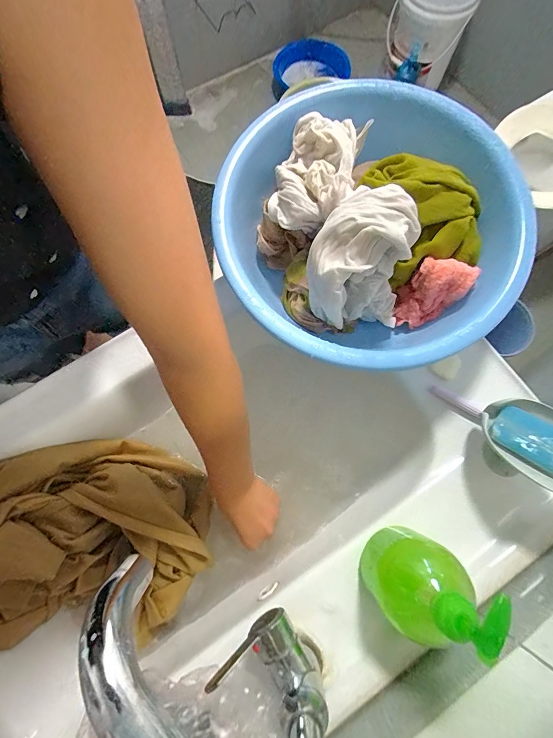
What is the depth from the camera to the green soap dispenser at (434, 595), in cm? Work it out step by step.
Edges: (364, 546), (502, 650)
True size across the view ≈ 15.1 cm
Size in the image = sqrt((502 - 364)^2 + (650 - 546)^2) = 173 px
Focal length ≈ 340 px
Distance = focal length * true size / size in the image = 340 * 15.1 / 173 = 29.7 cm
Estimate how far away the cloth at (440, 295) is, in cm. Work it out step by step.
Edges: (455, 259), (397, 326)
True size across the view ≈ 10.5 cm
Size in the image = sqrt((455 - 397)^2 + (326 - 259)^2) = 89 px
Distance = focal length * true size / size in the image = 340 * 10.5 / 89 = 40.1 cm
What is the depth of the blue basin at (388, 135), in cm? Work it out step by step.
Edges: (212, 223), (537, 223)
True size across the view ≈ 37.6 cm
Size in the image = 537 - 212 = 325 px
Distance = focal length * true size / size in the image = 340 * 37.6 / 325 = 39.3 cm
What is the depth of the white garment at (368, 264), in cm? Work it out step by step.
Edges: (380, 187), (340, 329)
True size across the view ≈ 15.8 cm
Size in the image = sqrt((380 - 340)^2 + (329 - 187)^2) = 148 px
Distance = focal length * true size / size in the image = 340 * 15.8 / 148 = 36.3 cm
